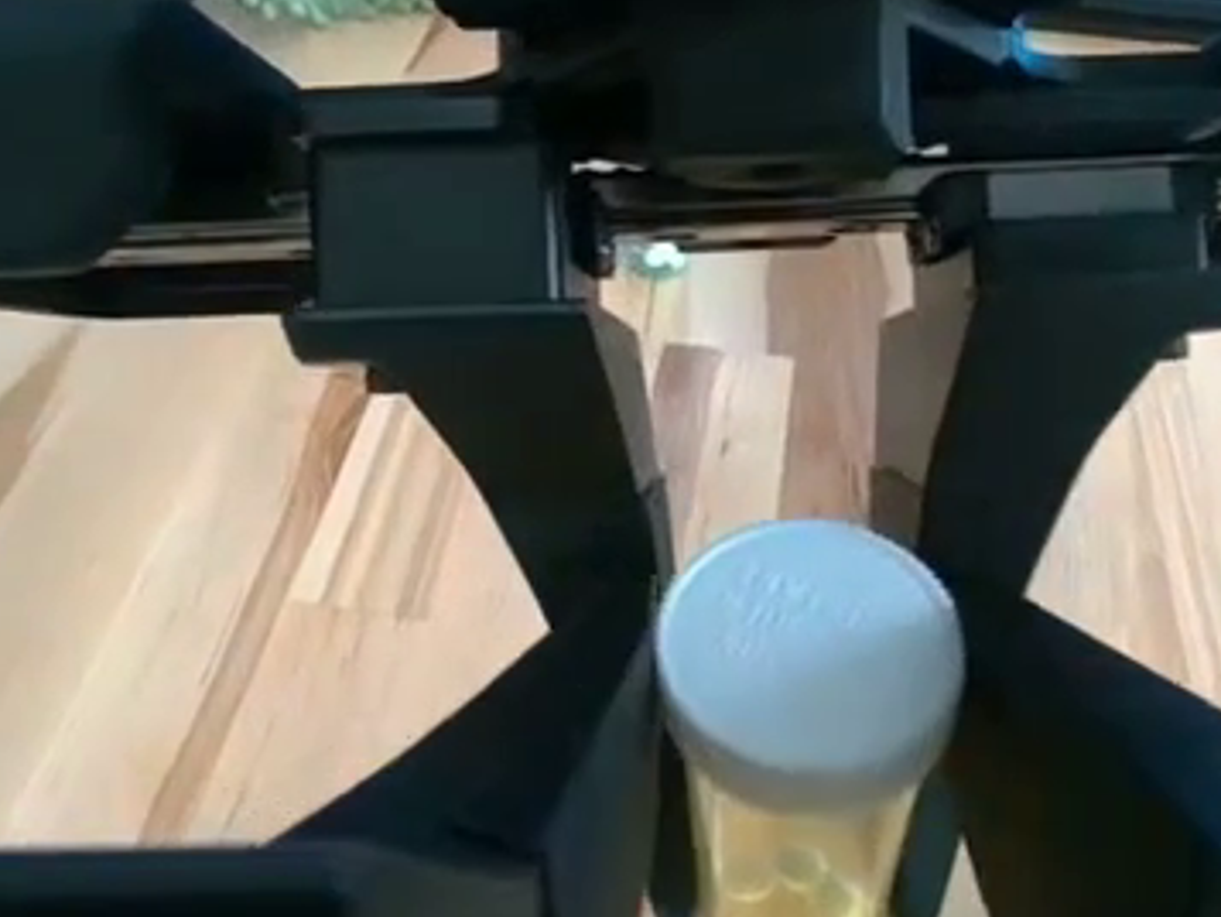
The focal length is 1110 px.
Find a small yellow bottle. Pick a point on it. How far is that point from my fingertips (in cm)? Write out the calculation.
Where the fingertips would meet: pixel (813, 615), depth ≈ 10.9 cm
Small yellow bottle: pixel (808, 648), depth ≈ 9.1 cm
Forward = object depth − fingertip depth = 9.1 − 10.9 = -1.8 cm
Right of the fingertips ≈ -0.2 cm
Down from the fingertips ≈ 0.0 cm
Total distance = √(forward² + right² + down²) = √((-1.8)² + (-0.2)² + 0.0²) = 1.8 cm
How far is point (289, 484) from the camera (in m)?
0.329
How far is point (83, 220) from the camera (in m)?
0.082
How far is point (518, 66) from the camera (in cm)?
10.4
